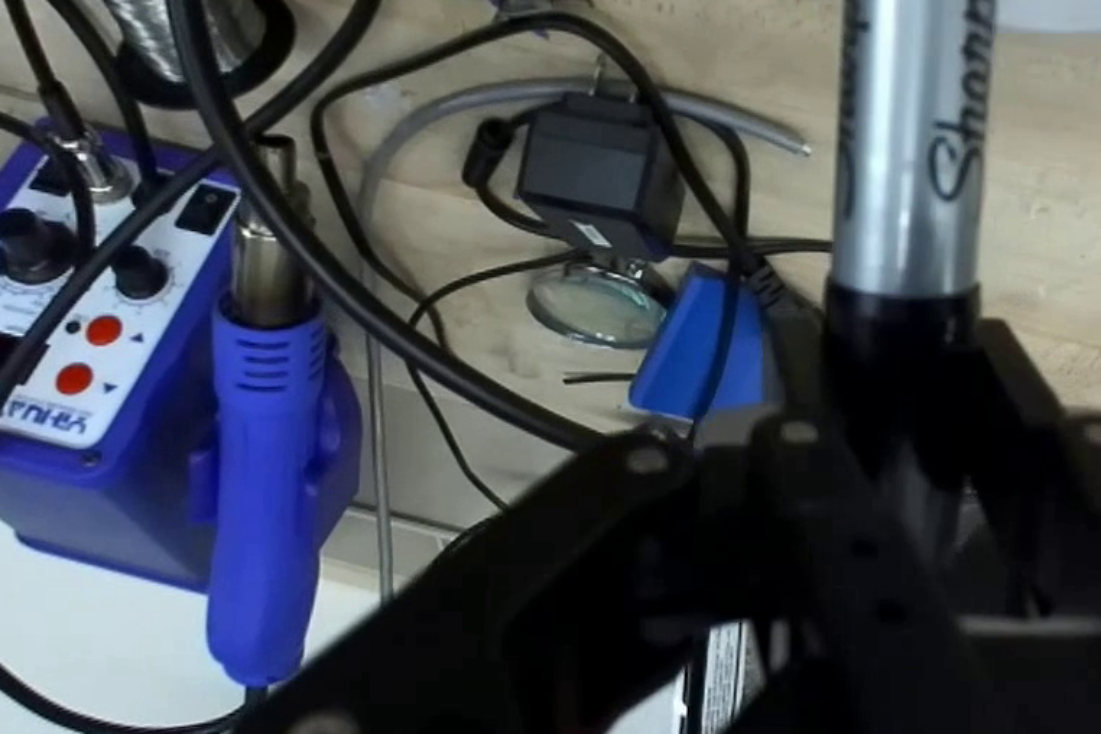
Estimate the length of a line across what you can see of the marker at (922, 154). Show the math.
Actual span ≈ 2.0 cm
Endpoints: (839, 150), (988, 158)
Span in the image = sqrt((988 - 839)^2 + (158 - 150)^2) = 149 px
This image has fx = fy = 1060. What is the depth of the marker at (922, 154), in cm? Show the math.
Distance from the camera = focal length * actual span / span in the image = 1060 * 2.0 / 149 = 14.2 cm
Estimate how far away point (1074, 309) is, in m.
0.38
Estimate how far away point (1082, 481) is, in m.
0.12
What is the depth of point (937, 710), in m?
0.07
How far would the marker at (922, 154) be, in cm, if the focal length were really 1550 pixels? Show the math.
Distance from the camera = focal length * actual span / span in the image = 1550 * 2.0 / 149 = 20.8 cm
